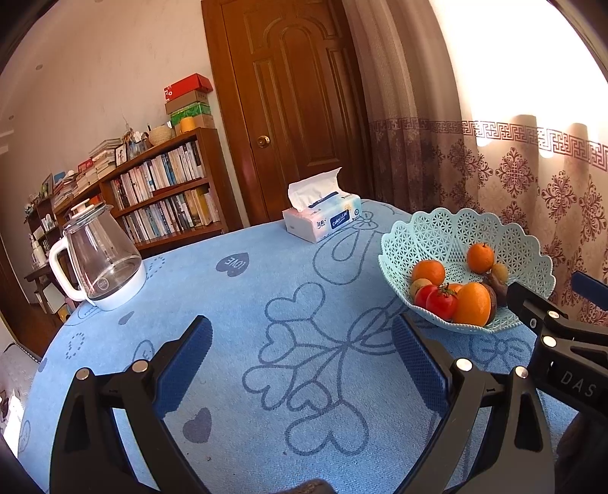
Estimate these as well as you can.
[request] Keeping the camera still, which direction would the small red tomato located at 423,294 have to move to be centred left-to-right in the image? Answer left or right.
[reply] Left
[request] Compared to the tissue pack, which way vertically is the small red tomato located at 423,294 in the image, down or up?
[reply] Down
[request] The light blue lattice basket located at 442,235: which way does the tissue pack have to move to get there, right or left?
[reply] Right
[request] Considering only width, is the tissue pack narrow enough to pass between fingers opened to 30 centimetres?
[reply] Yes
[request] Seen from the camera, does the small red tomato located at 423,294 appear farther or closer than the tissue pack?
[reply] Closer
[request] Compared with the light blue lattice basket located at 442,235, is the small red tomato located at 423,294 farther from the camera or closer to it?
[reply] Closer
